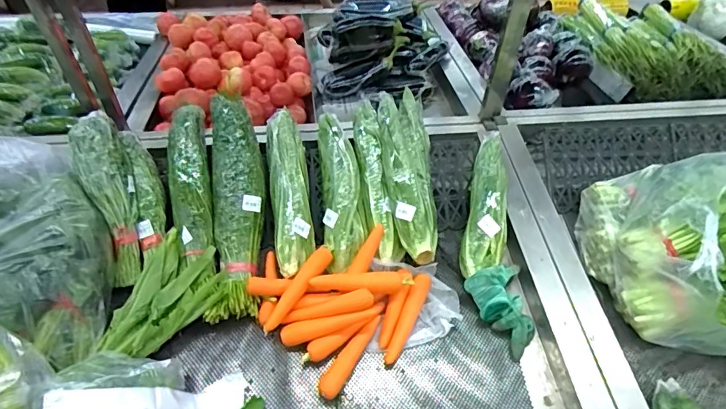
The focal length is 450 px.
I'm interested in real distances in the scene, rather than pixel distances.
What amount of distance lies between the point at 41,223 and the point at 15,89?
76.3cm

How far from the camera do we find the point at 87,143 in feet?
2.876

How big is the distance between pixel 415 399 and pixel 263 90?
3.109ft

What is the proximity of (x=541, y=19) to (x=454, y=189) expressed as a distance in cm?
96.9

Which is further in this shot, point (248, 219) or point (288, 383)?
point (248, 219)

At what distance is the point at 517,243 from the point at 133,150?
0.834 m

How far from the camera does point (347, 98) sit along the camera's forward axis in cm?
136.4

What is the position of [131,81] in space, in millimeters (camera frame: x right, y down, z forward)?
(-772, -410, 1503)

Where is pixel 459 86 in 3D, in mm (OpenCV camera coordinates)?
(318, -386, 1468)

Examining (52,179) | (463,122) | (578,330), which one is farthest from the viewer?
(463,122)

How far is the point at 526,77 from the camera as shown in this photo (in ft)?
4.521

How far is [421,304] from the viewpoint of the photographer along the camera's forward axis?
883mm

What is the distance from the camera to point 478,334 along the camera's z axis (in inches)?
34.06

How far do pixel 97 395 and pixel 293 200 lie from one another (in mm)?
462

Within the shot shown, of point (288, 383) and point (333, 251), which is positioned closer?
point (288, 383)

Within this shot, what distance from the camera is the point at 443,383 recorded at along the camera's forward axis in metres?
0.813

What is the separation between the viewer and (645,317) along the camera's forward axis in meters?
0.834

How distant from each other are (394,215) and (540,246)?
30.5 cm

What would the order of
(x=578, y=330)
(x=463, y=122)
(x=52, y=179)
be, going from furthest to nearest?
(x=463, y=122), (x=52, y=179), (x=578, y=330)

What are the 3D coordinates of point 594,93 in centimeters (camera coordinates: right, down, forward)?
(75.0, -35.8, 144.2)

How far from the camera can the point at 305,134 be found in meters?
1.152

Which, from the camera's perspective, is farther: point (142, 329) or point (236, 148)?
point (236, 148)

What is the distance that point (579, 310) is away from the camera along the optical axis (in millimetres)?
821
